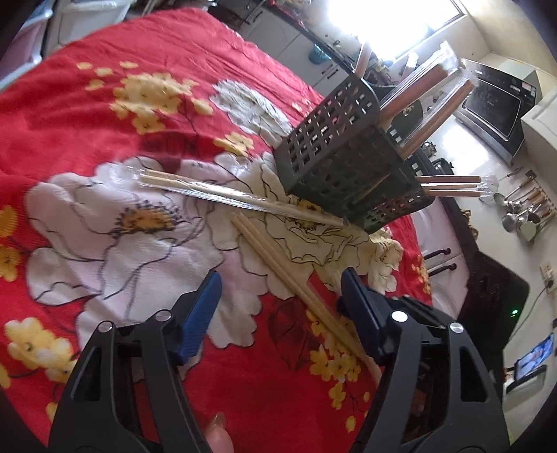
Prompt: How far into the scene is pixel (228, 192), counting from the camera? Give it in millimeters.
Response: 143

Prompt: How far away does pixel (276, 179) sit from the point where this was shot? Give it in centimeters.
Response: 17.2

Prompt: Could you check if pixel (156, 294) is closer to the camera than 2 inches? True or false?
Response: false

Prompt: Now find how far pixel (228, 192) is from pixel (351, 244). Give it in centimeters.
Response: 14.8

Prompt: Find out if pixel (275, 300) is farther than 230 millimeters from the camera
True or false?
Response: false

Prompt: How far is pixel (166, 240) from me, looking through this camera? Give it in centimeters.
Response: 10.6

